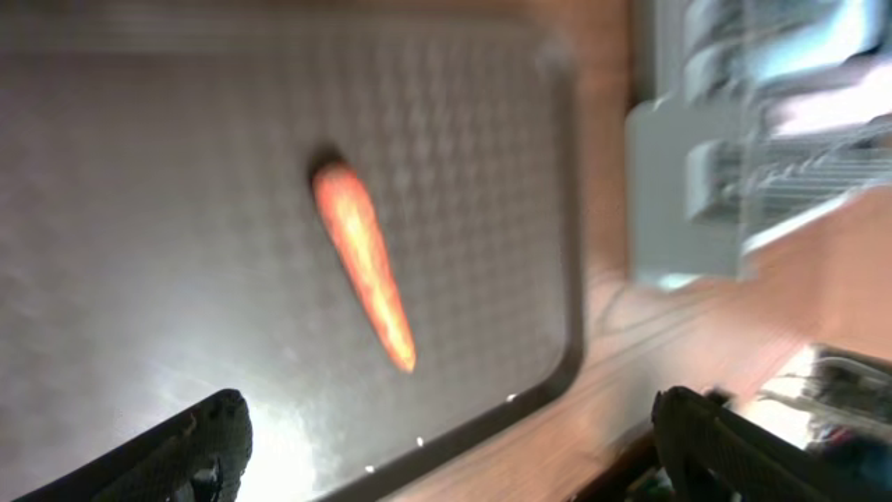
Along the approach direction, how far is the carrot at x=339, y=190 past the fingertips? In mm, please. About 156 mm
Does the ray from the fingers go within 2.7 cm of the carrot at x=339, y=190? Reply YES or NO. NO
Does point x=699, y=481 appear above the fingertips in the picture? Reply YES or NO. NO
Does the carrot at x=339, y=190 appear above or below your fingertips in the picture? Above
